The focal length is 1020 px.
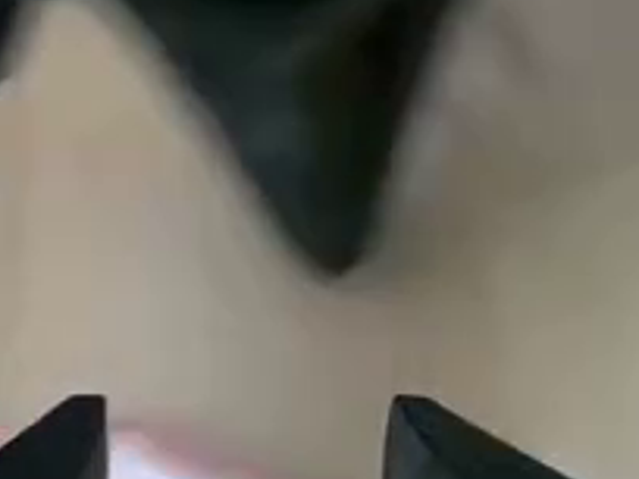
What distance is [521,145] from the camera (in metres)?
0.202

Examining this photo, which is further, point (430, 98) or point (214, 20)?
point (430, 98)

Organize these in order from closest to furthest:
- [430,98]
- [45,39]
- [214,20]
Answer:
[214,20] < [430,98] < [45,39]

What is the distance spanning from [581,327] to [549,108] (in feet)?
0.155

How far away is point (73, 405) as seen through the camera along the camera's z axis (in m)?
0.100

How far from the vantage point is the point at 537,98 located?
20.6 centimetres

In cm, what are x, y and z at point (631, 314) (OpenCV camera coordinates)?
(5.0, 1.3, 17.8)

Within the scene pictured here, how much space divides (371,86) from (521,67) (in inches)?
2.93

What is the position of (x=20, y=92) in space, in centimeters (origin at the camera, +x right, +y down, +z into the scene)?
(-7.8, -3.8, 25.5)

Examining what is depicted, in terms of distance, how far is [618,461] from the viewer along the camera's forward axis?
0.166 meters

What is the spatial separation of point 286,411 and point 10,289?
76 mm

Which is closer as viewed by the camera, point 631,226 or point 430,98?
point 631,226

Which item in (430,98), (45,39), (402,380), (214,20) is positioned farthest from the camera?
(45,39)

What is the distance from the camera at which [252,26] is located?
12.5 centimetres

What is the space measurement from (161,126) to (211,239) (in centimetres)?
3.6

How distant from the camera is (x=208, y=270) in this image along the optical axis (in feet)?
0.687

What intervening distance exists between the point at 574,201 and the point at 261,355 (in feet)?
0.208

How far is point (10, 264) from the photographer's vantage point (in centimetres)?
22.6

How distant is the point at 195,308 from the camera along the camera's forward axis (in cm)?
20.5

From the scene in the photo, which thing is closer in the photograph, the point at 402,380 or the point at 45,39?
the point at 402,380

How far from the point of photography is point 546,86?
0.680 feet

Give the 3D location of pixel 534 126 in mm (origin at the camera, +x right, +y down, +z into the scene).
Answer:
(40, -21, 203)
